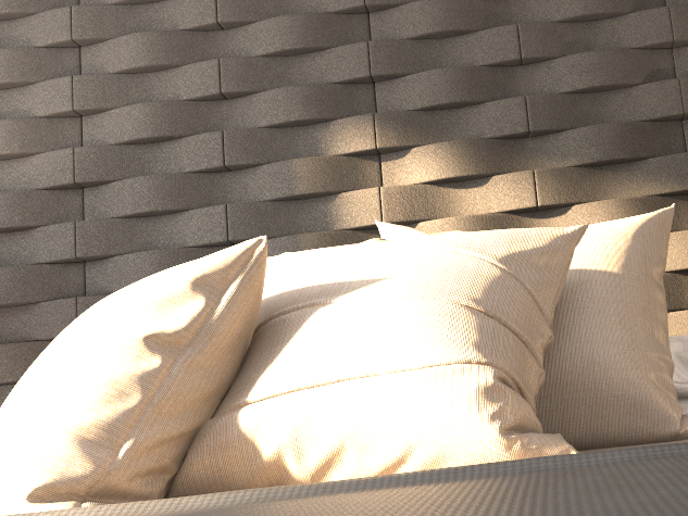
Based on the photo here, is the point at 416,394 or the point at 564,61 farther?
the point at 564,61

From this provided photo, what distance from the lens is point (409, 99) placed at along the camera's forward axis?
2519 mm

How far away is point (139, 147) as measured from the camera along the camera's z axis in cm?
268

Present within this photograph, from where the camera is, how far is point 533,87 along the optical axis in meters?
2.47

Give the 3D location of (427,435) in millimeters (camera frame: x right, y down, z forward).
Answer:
(113, 240, 1303)

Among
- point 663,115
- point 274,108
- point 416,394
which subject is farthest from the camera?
point 274,108

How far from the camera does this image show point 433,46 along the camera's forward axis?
2540 millimetres

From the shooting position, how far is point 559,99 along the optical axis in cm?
242

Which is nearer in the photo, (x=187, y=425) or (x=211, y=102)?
(x=187, y=425)

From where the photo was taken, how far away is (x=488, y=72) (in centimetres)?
248

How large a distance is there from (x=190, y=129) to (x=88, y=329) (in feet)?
4.13

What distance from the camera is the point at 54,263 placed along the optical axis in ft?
8.79

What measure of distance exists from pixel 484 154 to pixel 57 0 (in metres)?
1.27

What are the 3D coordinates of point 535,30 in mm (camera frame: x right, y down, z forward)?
(498, -598, 2454)

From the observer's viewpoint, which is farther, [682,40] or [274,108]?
[274,108]

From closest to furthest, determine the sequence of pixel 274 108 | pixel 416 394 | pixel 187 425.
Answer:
pixel 416 394
pixel 187 425
pixel 274 108

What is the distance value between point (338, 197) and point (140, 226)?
1.74ft

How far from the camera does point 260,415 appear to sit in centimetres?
139

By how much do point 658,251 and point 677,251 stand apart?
532 millimetres

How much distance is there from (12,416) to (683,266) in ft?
5.10

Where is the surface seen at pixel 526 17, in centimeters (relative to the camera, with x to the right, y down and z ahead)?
(48, -64, 250)

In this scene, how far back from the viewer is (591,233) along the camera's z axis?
179cm

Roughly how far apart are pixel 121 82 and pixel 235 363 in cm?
145
